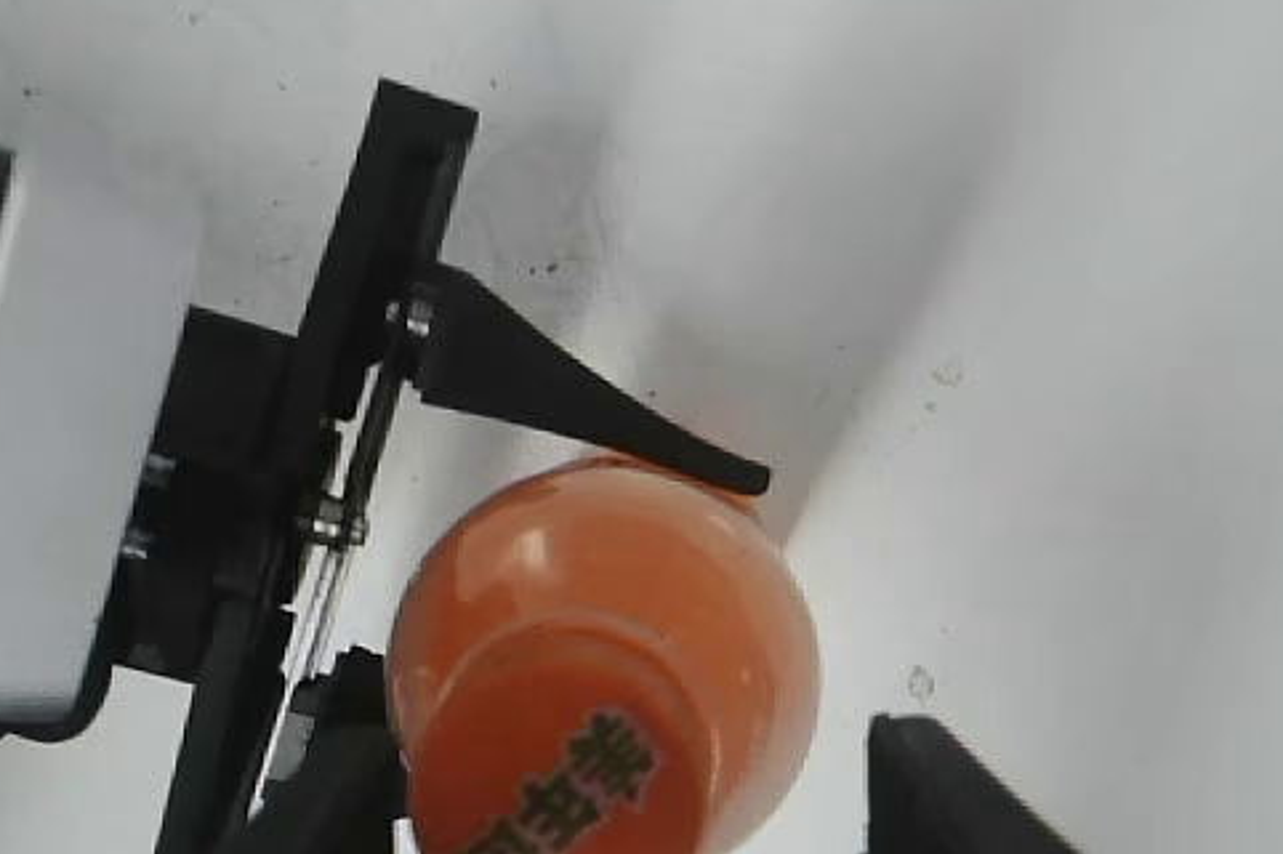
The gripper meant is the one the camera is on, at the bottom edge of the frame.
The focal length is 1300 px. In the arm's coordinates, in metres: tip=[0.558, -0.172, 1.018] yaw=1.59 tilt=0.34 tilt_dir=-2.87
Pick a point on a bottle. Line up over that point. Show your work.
Bottle: at (605, 674)
Going straight down, the gripper lands at: (635, 815)
Gap right in the picture ~ -0.003 m
Gap up in the picture ~ 0.013 m
Picture right, in the arm's axes = (cos(yaw), sin(yaw)) = (cos(1.59), sin(1.59)) = (-0.019, 1.000)
Picture up, in the arm's axes = (-sin(yaw), cos(yaw)) = (-1.000, -0.019)
Move = gap right * picture right + gap up * picture up = -0.003 * (-0.019, 1.000) + 0.013 * (-1.000, -0.019) = (-0.013, -0.003) m
New position = tip + move = (0.558, -0.172) + (-0.013, -0.003) = (0.545, -0.175) m
Distance to move = sqrt((-0.013)**2 + (-0.003)**2) = 0.013 m
Already lined up (within 0.02 m)? 0.013 < 0.02, so yes
